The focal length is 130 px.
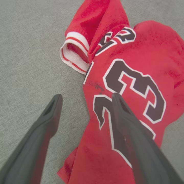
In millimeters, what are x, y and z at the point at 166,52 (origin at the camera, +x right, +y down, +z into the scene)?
(116, -62, 192)

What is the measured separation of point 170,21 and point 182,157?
266 millimetres

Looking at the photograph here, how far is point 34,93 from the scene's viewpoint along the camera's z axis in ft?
0.587

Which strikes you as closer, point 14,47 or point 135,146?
point 135,146

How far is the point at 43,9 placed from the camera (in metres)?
0.242

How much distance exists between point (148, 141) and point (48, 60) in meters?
0.183

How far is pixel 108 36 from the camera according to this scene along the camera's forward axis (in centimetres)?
15.6

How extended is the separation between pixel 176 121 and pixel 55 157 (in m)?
0.187

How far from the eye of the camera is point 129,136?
0.241 feet

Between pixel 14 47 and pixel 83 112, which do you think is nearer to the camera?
pixel 83 112

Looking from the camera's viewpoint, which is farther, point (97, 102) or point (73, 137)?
point (73, 137)

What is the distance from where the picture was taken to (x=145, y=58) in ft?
0.535

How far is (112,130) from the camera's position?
13.0cm

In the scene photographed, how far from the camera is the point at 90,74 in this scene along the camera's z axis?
0.143 meters

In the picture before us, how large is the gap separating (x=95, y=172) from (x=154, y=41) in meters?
0.190

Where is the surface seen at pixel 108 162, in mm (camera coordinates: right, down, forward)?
(18, 75, 134)

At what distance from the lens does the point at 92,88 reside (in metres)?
0.143
